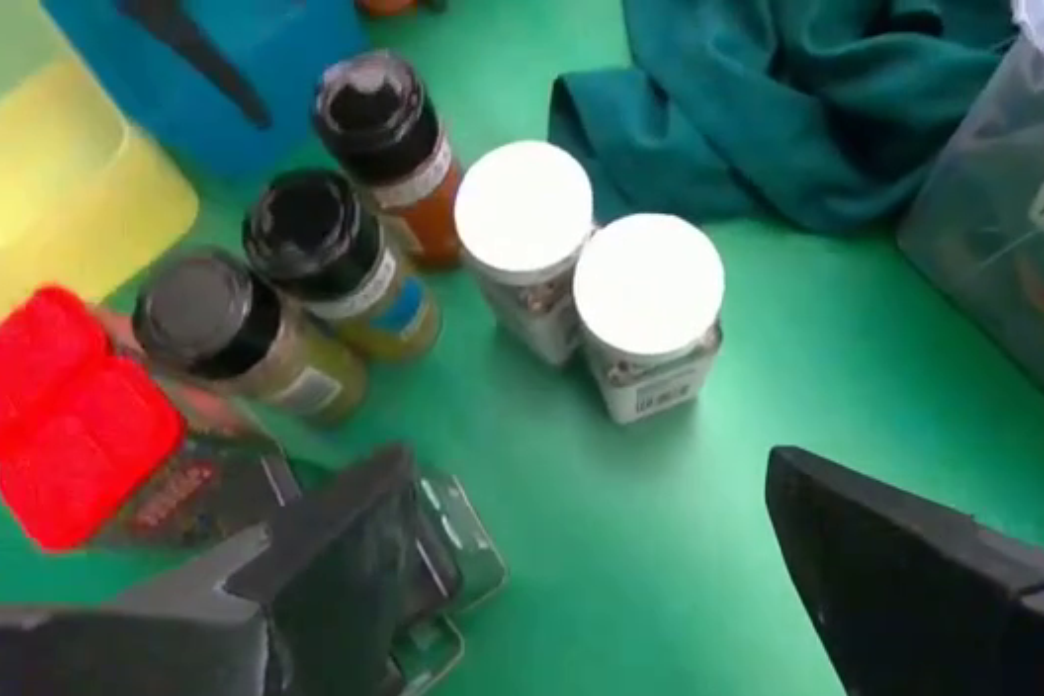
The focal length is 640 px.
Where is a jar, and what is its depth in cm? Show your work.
Position in the image: (649, 285)
Edges: (582, 328), (720, 301)
Span in pixels = √((720 − 582)² + (328 − 301)²) = 141 px
Physical span ≈ 4.2 cm
Depth = focal length × physical span ÷ span in pixels = 640 × 4.2 ÷ 141 = 19.1 cm
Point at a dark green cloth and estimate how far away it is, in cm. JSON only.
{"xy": [789, 101], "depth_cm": 28.0}
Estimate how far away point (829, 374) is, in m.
0.286
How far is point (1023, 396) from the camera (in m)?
0.273
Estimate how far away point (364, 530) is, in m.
0.082
